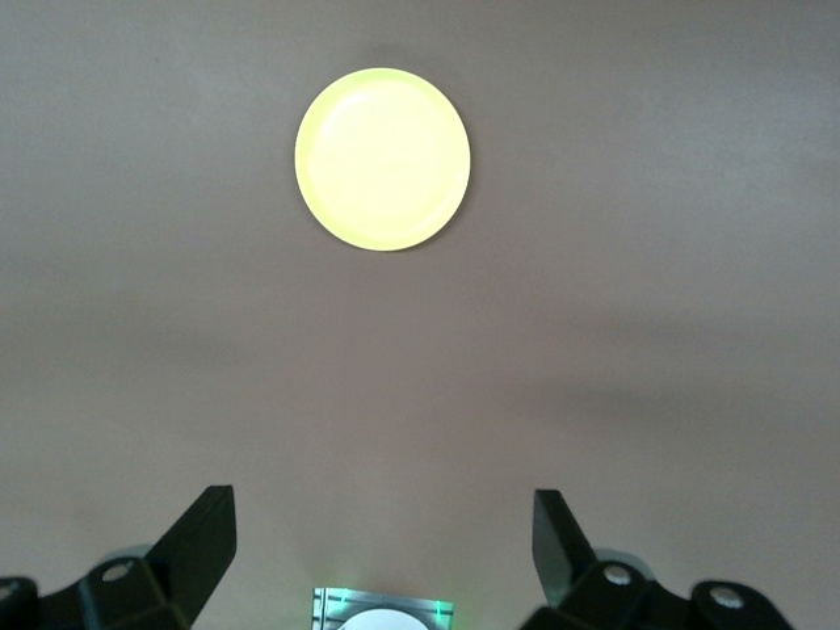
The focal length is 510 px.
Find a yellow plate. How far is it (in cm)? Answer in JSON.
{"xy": [383, 145], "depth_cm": 54.2}
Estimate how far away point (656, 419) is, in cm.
61.4
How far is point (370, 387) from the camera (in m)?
0.621
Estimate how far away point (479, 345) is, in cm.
60.0
